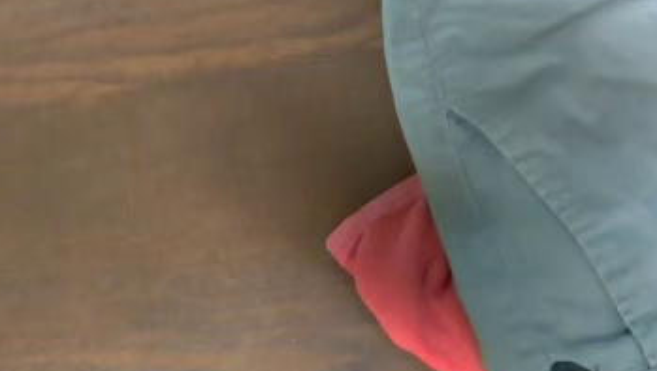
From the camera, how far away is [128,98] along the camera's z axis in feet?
1.21

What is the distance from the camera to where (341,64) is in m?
0.37

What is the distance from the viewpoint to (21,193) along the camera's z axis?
347mm

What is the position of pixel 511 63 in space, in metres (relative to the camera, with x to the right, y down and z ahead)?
(0.089, -0.061, 0.320)

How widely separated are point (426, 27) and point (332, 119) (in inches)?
2.79

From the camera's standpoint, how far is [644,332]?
10.76 inches

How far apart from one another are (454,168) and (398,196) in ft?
0.12

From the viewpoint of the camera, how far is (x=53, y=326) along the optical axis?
0.32 meters

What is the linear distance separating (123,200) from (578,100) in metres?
0.24

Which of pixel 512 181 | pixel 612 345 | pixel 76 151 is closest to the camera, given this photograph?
pixel 612 345

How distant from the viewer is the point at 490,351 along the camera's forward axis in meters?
0.27

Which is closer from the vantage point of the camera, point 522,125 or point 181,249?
point 522,125

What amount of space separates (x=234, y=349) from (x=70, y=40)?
0.23 meters

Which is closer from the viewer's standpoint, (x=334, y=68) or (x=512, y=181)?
(x=512, y=181)

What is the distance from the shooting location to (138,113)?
1.193 ft

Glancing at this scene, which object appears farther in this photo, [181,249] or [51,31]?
[51,31]

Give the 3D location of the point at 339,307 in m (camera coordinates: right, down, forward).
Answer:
(0.005, 0.063, 0.316)

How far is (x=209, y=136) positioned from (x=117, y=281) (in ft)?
0.33

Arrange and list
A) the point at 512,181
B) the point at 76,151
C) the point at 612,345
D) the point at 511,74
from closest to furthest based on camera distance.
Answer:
the point at 612,345
the point at 512,181
the point at 511,74
the point at 76,151

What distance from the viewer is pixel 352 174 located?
1.125 feet

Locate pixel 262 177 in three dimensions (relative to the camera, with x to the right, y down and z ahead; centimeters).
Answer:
(-3.8, -0.4, 34.4)

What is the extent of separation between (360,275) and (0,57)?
0.920ft

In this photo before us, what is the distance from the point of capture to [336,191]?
33.9 centimetres
